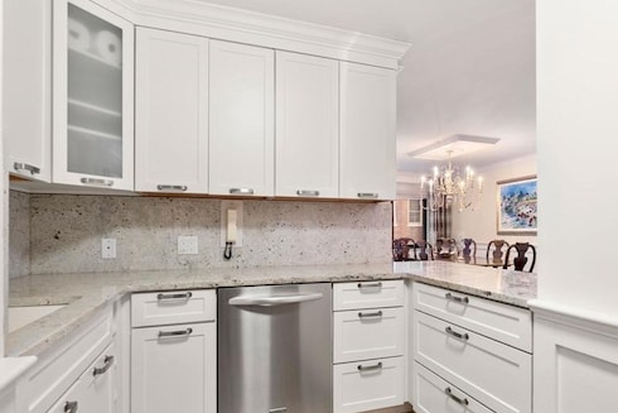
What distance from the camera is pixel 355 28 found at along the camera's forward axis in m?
2.28

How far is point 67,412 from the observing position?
3.51 ft

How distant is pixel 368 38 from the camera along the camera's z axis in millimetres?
2366

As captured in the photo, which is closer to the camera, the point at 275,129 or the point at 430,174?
the point at 275,129

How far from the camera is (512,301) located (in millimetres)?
1294

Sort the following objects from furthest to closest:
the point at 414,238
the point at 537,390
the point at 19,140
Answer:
1. the point at 414,238
2. the point at 19,140
3. the point at 537,390

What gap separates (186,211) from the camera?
2362 mm

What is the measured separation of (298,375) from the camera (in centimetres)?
191

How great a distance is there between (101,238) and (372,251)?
1.78 m

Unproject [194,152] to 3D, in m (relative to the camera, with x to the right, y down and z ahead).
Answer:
(-0.65, -0.31, 2.14)

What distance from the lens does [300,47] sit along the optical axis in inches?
91.0

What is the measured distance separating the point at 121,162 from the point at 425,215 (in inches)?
312

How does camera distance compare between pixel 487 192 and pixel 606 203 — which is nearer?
pixel 606 203

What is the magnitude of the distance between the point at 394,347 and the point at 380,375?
181mm

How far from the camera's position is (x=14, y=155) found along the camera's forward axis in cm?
141

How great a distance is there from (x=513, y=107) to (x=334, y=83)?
247cm

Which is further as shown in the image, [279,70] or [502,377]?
[279,70]

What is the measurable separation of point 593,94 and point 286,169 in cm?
161

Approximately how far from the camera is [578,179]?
1.04 metres

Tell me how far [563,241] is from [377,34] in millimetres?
1799

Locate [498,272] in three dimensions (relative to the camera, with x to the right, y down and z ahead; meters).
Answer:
(1.14, 0.40, 2.01)

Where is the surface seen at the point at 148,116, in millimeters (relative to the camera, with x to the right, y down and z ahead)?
(-877, -491, 2082)

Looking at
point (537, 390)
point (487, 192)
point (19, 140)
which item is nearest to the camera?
point (537, 390)
